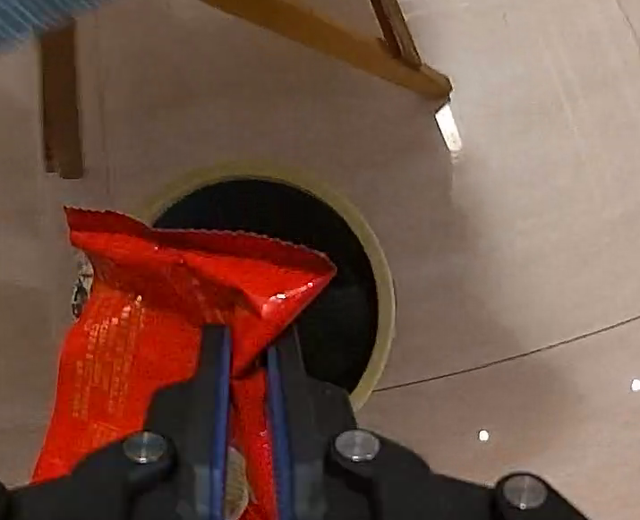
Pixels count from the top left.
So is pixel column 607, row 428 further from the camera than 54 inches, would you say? No.
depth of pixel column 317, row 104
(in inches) 26.5
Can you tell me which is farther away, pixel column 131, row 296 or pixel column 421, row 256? pixel column 421, row 256
